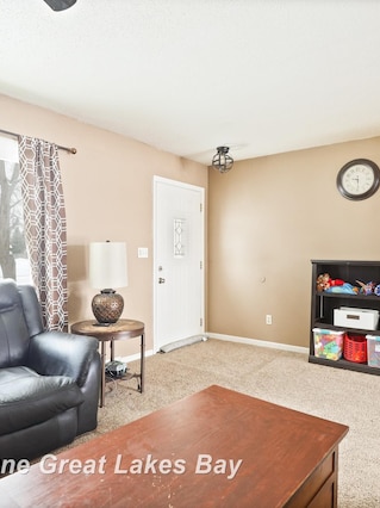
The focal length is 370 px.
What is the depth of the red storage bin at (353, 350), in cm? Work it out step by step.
Endpoints: (355, 333), (355, 363)
Physical size ~ 30.3 cm
Size in the image = 363 - 333 = 30 px
Distance = focal length * physical size / size in the image = 370 * 30.3 / 30 = 373.7 cm
